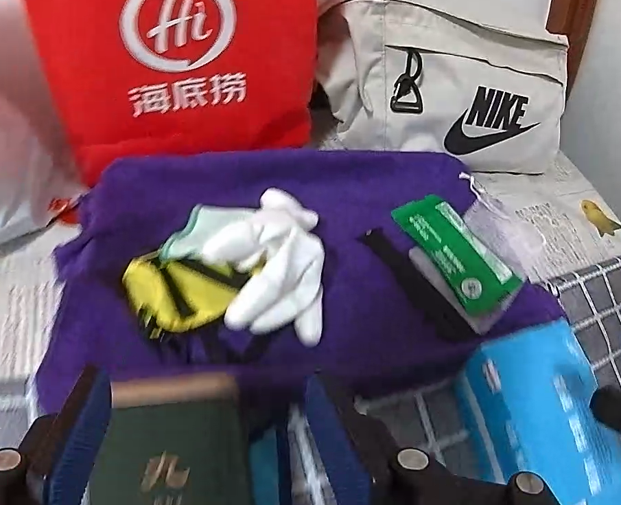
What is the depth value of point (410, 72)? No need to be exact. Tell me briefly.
Judging by eye, point (410, 72) is 375 mm from the camera.
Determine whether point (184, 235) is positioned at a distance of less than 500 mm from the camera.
yes
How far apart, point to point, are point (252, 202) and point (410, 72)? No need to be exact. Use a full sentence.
Taking depth into account, point (252, 202) and point (410, 72) are 199 mm apart.
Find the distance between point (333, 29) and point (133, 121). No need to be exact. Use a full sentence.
In the real scene, point (333, 29) and point (133, 121) are separated by 220 mm, point to point.
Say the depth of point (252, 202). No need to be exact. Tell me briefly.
The z-distance from the camera to point (252, 202) is 363 mm.
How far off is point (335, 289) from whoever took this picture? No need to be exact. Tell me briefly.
The distance from the camera to point (335, 289) is 316 mm.
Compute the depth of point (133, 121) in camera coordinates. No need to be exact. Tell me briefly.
Measured from the camera, point (133, 121) is 324 mm away.
